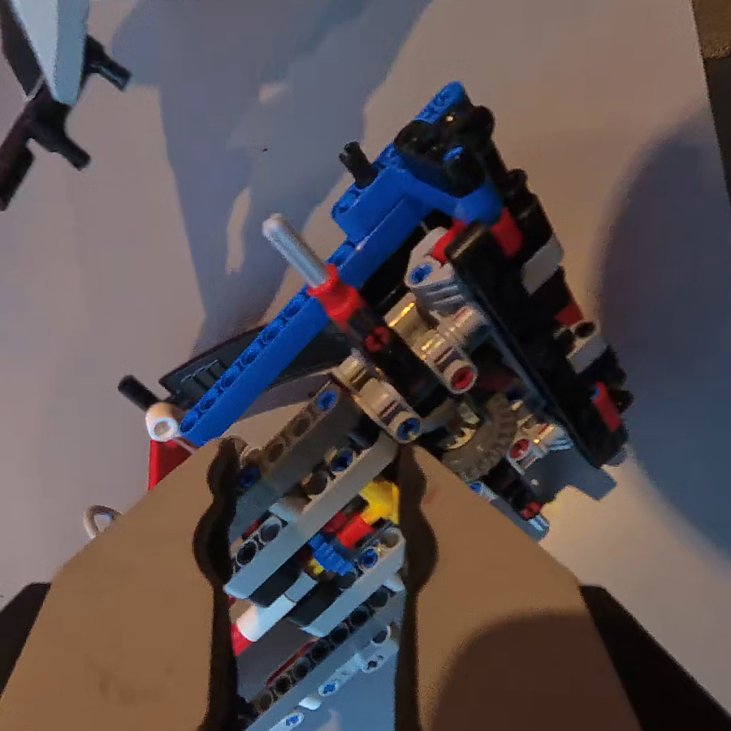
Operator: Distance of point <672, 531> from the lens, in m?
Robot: Looks like 0.201 meters.
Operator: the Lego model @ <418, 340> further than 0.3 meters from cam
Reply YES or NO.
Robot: NO
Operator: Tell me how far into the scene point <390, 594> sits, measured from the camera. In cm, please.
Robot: I'd say 16.8 centimeters.
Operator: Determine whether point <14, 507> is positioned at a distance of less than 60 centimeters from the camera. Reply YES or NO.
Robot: YES
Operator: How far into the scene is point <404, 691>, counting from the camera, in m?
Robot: Somewhere near 0.072 meters.
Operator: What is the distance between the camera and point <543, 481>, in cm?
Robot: The depth is 21.5 centimeters.
